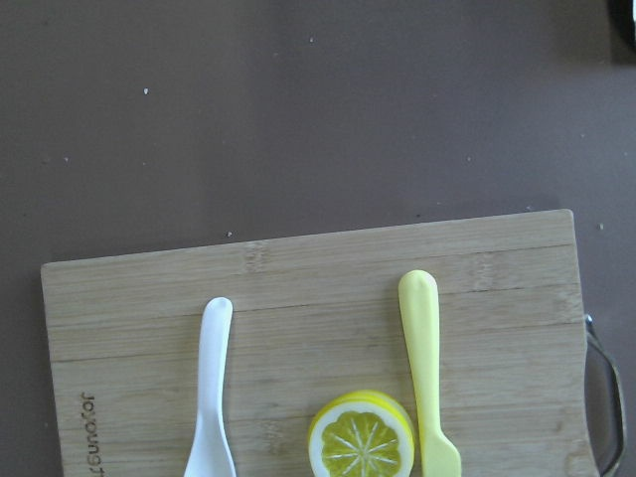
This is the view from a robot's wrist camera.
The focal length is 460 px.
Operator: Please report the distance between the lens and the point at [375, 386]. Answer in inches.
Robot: 10.7
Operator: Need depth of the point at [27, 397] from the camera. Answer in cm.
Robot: 31.6
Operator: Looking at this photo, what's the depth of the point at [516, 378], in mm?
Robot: 263
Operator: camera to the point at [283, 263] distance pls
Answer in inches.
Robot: 10.9
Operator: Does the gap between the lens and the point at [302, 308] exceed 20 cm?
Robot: Yes
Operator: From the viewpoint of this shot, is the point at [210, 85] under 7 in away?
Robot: No
